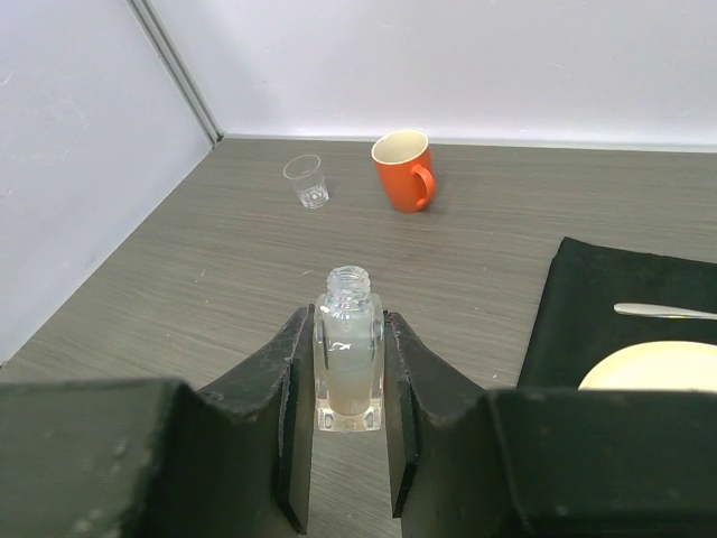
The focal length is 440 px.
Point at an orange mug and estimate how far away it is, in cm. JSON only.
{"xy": [394, 148], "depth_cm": 65.3}
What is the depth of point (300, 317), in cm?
13.0
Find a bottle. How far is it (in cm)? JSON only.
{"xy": [350, 313], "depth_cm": 12.6}
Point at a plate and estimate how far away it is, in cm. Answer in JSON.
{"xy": [653, 364], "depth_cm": 42.0}
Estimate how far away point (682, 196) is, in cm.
56.0
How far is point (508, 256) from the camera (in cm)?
57.1
